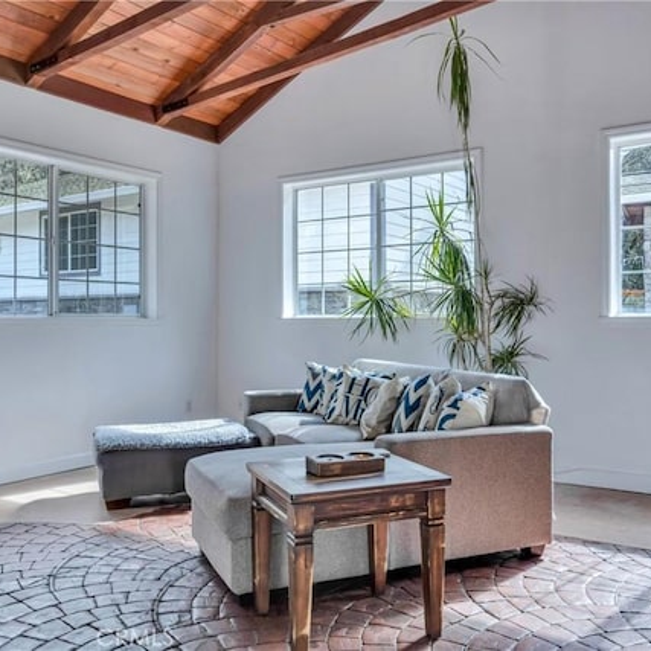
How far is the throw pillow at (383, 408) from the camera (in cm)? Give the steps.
Opposite edges: (395, 376), (369, 439)
Actual size: about 37.3 cm
Size in the image = sqrt((395 - 369)^2 + (439 - 376)^2) = 68 px
Focal length: about 660 px
Distance from the camera = focal length * actual size / size in the image = 660 * 37.3 / 68 = 362.0 cm
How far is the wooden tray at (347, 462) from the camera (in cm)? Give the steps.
Opposite edges: (305, 467), (385, 461)
Actual size: about 27.5 cm
Size in the image = sqrt((385 - 305)^2 + (467 - 461)^2) = 80 px
Distance from the camera = focal length * actual size / size in the image = 660 * 27.5 / 80 = 226.9 cm
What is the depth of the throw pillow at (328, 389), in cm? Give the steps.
Opposite edges: (338, 367), (323, 417)
Actual size: about 34.4 cm
Size in the image = sqrt((338 - 323)^2 + (417 - 367)^2) = 52 px
Distance from the camera = focal length * actual size / size in the image = 660 * 34.4 / 52 = 436.6 cm
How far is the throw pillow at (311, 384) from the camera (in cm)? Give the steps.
Opposite edges: (316, 362), (307, 412)
Actual size: about 34.4 cm
Size in the image = sqrt((316 - 307)^2 + (412 - 362)^2) = 51 px
Distance from the camera = focal length * actual size / size in the image = 660 * 34.4 / 51 = 445.2 cm
